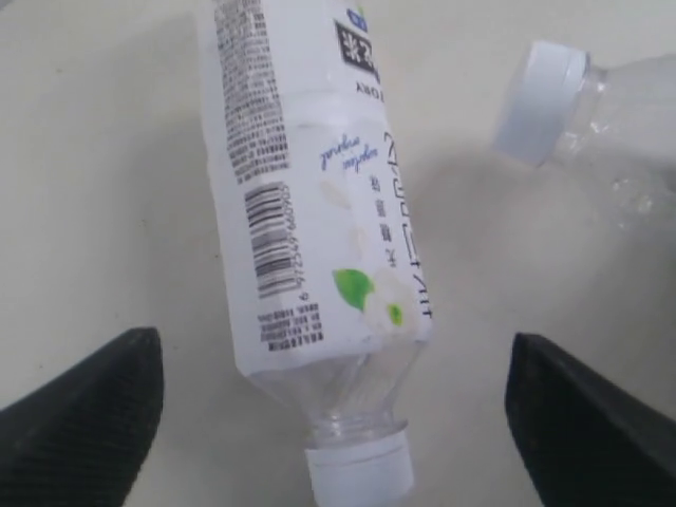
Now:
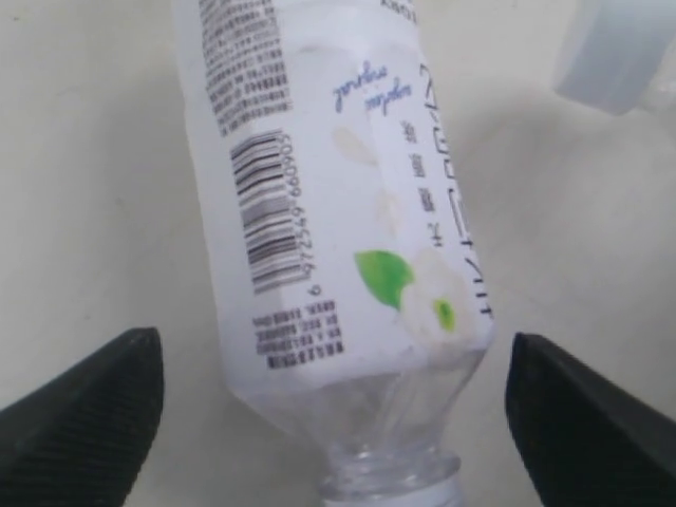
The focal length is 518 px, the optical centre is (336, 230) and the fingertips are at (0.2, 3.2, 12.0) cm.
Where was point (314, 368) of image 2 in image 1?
[302, 350]
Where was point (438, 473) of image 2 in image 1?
[390, 429]
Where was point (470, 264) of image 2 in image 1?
[417, 279]
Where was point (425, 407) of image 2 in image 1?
[380, 381]
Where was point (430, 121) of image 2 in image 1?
[391, 174]
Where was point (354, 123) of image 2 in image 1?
[334, 178]
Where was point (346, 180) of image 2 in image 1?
[328, 218]
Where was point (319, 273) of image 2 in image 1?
[307, 284]
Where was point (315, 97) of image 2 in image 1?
[307, 159]
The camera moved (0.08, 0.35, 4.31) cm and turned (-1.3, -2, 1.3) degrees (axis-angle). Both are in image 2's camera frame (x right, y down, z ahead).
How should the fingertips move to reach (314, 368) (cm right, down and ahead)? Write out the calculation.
Same point in image 1: (302, 350)
Lens distortion: small
Without the rotation = (302, 350) rotated by (1.3, 2, -1.3) degrees = (323, 338)
Shift in y = 338 - 368 = -30 px
Pixels from centre = 338 - 230 = 108 px
Depth = (focal length · move down - pixels from centre · move ahead) / shift = (518 · 0.35 - 108 · 4.31) / (-30) = (181.3 - 465.48) / (-30) = -284.18 / (-30) = 9.5 cm
Right of the camera = (x - centre x) · depth / focal length = (314 - 336) · 9.5 / 518 = -0.4 cm
Down from the camera = (y - centre y) · depth / focal length = (368 - 230) · 9.5 / 518 = 2.5 cm
Offset = (right, down, depth) - fingertips = (-0.4, 2.5, 9.5) - (0.2, 3.2, 12.0) = (-0.6, -0.7, -2.5) cm
Between the fingers? maybe
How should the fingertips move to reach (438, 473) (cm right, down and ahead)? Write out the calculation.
Same point in image 1: (390, 429)
Lens distortion: small
Without the rotation = (390, 429) rotated by (1.3, 2, -1.3) degrees = (412, 415)
Shift in y = 415 - 473 = -58 px
Pixels from centre = 415 - 230 = 185 px
Depth = (focal length · move down - pixels from centre · move ahead) / shift = (518 · 0.35 - 185 · 4.31) / (-58) = (181.3 - 797.35) / (-58) = -616.05 / (-58) = 10.6 cm
Right of the camera = (x - centre x) · depth / focal length = (438 - 336) · 10.6 / 518 = 2.1 cm
Down from the camera = (y - centre y) · depth / focal length = (473 - 230) · 10.6 / 518 = 5.0 cm
Offset = (right, down, depth) - fingertips = (2.1, 5.0, 10.6) - (0.2, 3.2, 12.0) = (1.9, 1.8, -1.4) cm
Between the fingers? maybe
